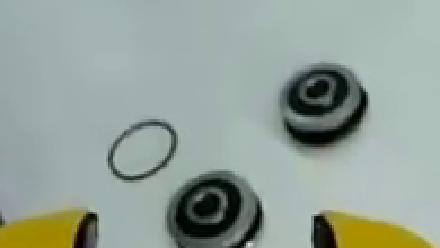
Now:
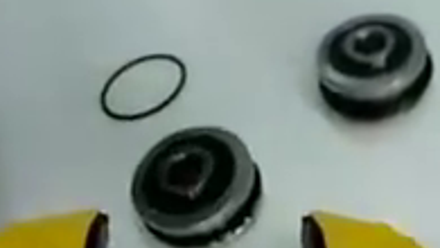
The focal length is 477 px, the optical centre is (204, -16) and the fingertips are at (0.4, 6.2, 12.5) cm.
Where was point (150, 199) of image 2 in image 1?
[183, 228]
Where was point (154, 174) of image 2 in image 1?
[183, 211]
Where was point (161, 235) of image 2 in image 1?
out of view
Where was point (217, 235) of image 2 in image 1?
out of view
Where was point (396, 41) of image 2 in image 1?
[336, 84]
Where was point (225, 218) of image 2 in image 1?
[243, 234]
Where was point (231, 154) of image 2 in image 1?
[236, 189]
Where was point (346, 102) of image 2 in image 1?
[307, 134]
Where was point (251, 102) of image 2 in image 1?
[234, 145]
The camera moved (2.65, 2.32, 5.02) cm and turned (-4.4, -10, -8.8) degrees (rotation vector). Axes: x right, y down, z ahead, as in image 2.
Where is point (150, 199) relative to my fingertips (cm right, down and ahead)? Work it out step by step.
Same point in image 1: (183, 228)
Lens distortion: large, but it mostly cancels out here
Without the rotation = (183, 228) rotated by (4.4, 10, 8.8) degrees = (232, 184)
Disparity in x = 232 − 150 = 82 px
Pixels from centre = 232 − 204 = 28 px
Depth = (focal length × move right − pixels from centre × move ahead) ÷ disparity = (477 × 2.65 − 28 × 5.02) ÷ 82 = (1264.05 − 140.56) ÷ 82 = 1123.49 ÷ 82 = 13.7 cm
Right of the camera ≈ -1.7 cm
Down from the camera ≈ 6.7 cm
From the fingertips = (right, down, depth) − fingertips = (-1.7, 6.7, 13.7) − (0.4, 6.2, 12.5) = (-2.1, 0.5, 1.2) cm
Would closing now pinch that exact spot? maybe
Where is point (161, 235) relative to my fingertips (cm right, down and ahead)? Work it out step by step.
Same point in image 1: out of view, so can't triangulate
Depth ≈ 14.0 cm
Right of the camera ≈ -1.4 cm
Down from the camera ≈ 8.2 cm
From the fingertips = (right, down, depth) − fingertips = (-1.4, 8.2, 14.0) − (0.4, 6.2, 12.5) = (-1.8, 2.0, 1.5) cm
Would closing now pinch that exact spot? no
